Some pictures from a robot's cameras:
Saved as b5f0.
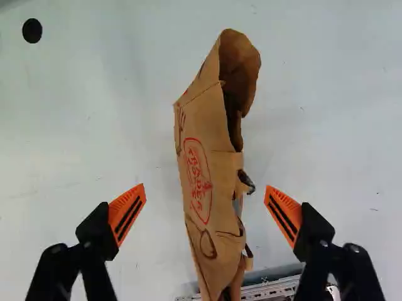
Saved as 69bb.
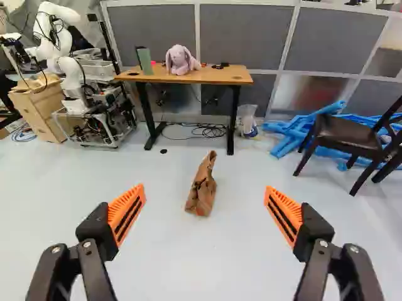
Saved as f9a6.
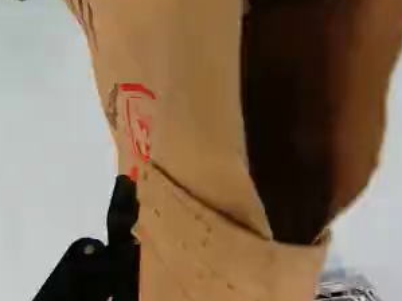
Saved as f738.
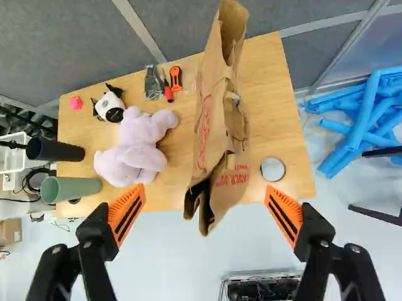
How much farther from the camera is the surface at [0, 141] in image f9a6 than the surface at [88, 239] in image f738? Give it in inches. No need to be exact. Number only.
33
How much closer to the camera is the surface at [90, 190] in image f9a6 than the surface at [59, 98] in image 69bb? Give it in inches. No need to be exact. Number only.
21
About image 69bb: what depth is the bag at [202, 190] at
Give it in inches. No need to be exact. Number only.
37
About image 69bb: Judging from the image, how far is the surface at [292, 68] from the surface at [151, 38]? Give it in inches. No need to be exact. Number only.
58
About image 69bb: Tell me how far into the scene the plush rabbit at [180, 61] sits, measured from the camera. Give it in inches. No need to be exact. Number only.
45
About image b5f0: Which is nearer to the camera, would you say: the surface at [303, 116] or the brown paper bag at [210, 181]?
brown paper bag at [210, 181]
